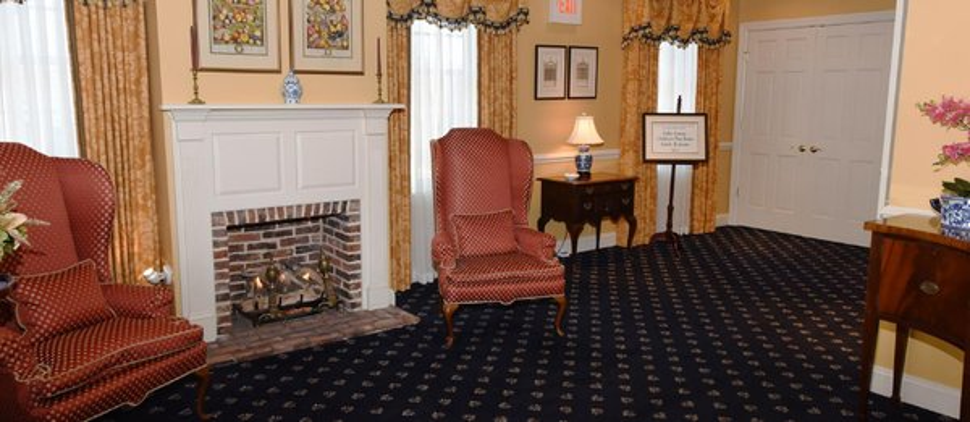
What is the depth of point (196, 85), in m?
4.465
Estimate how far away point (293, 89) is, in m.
4.820
